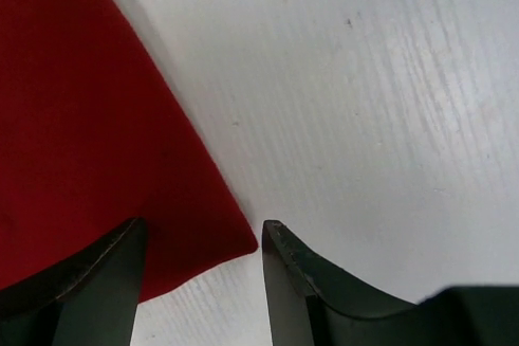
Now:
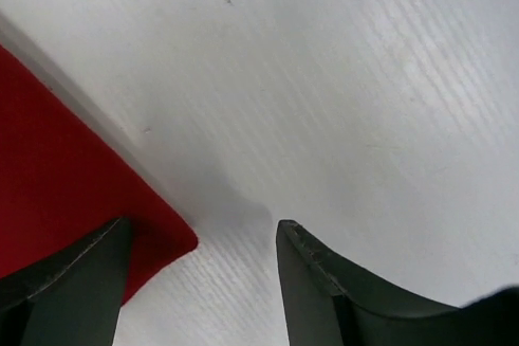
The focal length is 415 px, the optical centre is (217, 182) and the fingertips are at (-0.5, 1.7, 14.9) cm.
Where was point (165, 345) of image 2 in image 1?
[188, 334]
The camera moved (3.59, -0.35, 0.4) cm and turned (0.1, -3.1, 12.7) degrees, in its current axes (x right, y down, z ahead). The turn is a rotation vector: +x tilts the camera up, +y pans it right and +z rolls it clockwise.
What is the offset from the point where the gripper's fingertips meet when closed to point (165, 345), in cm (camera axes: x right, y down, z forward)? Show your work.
In image 1: (188, 334)
Lens distortion: small
With the camera's turn undone = (188, 334) rotated by (-0.1, 3.1, -12.7) degrees = (244, 335)
Disparity in x = 244 - 165 = 79 px
Pixels from centre = 244 - 217 = 27 px
Depth = (focal length * move right - pixels from centre * move ahead) / disparity = (415 * 3.59 - 27 * 0.4) / 79 = (1489.85 - 10.8) / 79 = 1479.05 / 79 = 18.7 cm
Right of the camera = (x - centre x) * depth / focal length = (165 - 217) * 18.7 / 415 = -2.3 cm
Down from the camera = (y - centre y) * depth / focal length = (345 - 182) * 18.7 / 415 = 7.3 cm
From the fingertips = (right, down, depth) - fingertips = (-2.3, 7.3, 18.7) - (-0.5, 1.7, 14.9) = (-1.8, 5.6, 3.8) cm
Between the fingers? no
